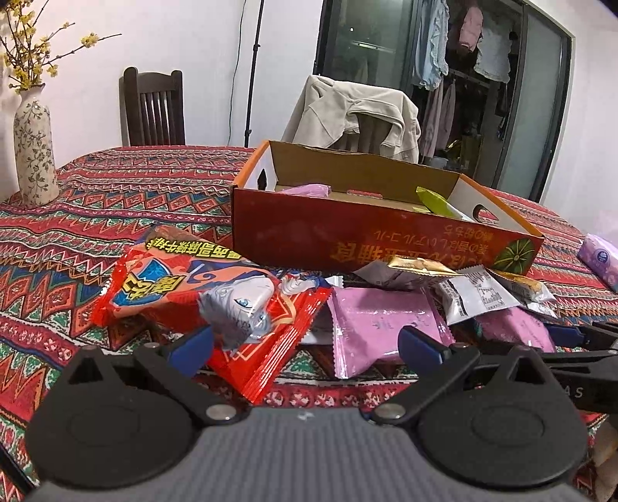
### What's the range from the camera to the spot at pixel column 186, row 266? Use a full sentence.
The depth of the spot at pixel column 186, row 266 is 18.4 cm.

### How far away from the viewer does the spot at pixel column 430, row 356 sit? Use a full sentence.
From the lens, the spot at pixel column 430, row 356 is about 10.0 cm away.

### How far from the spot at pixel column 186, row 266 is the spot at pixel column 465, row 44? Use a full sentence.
The 3D distance between the spot at pixel column 465, row 44 and the spot at pixel column 186, row 266 comes to 293.1 cm.

